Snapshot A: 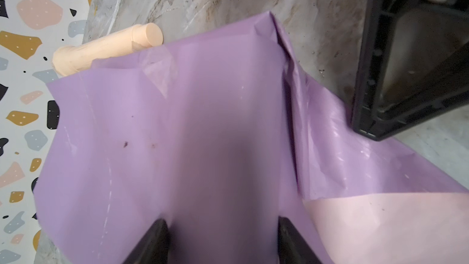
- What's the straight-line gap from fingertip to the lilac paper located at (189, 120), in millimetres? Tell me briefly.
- Roughly 52mm.
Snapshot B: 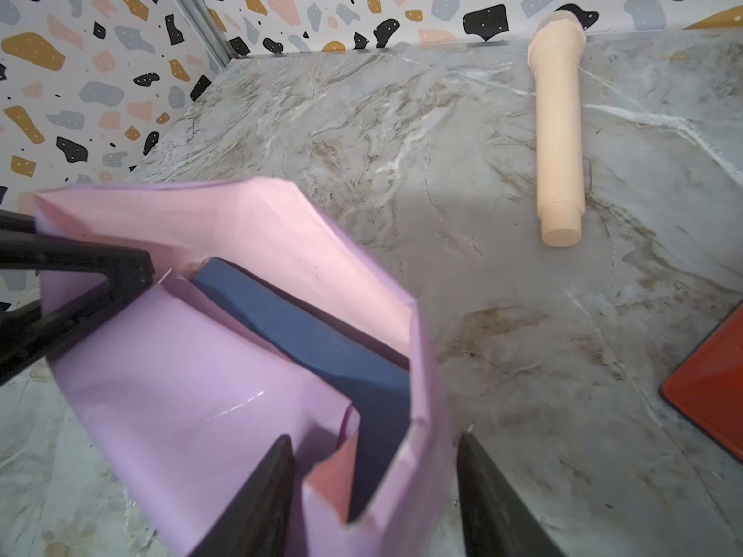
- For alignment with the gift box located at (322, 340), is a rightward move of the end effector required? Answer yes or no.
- no
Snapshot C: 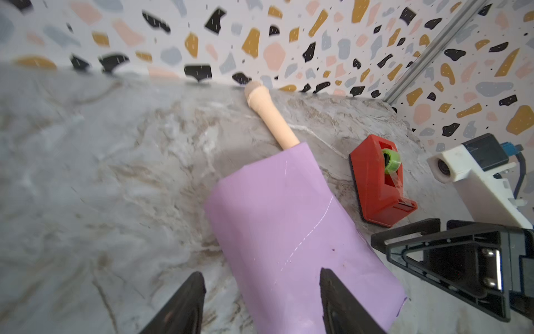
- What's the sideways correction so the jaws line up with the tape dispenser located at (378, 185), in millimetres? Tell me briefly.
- Estimate: 200mm right.
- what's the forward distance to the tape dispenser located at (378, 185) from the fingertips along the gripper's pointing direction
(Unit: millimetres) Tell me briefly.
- 213mm more.
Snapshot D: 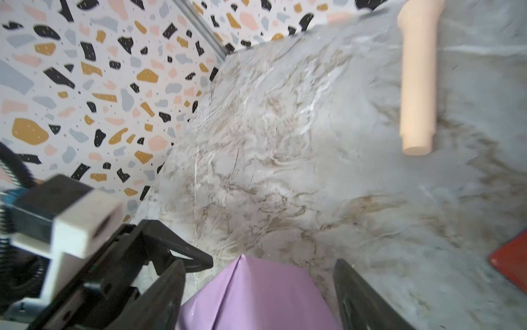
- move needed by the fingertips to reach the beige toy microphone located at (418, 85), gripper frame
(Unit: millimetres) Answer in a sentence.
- Go 189mm right, 66mm up and 168mm forward.
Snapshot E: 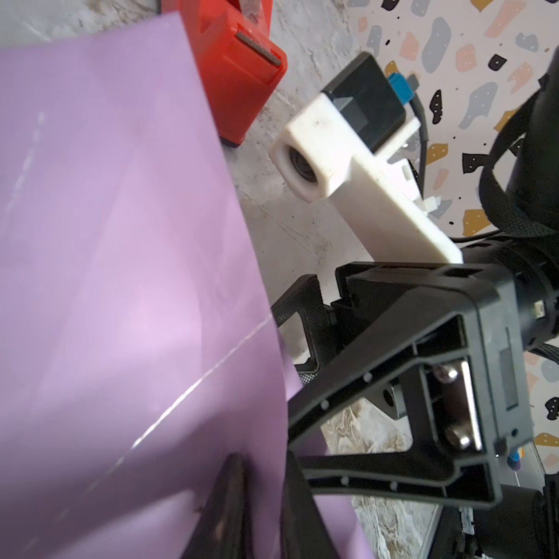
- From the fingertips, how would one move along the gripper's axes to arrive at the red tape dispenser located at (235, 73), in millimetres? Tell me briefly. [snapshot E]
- Should be 12mm left, 114mm up and 155mm forward.
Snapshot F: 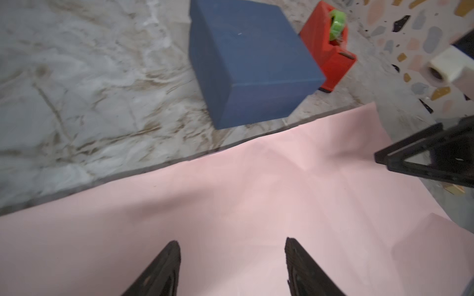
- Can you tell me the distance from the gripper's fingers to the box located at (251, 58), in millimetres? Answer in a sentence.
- I estimate 165mm.
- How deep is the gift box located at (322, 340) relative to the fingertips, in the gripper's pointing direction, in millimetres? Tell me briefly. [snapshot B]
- Around 36mm forward.
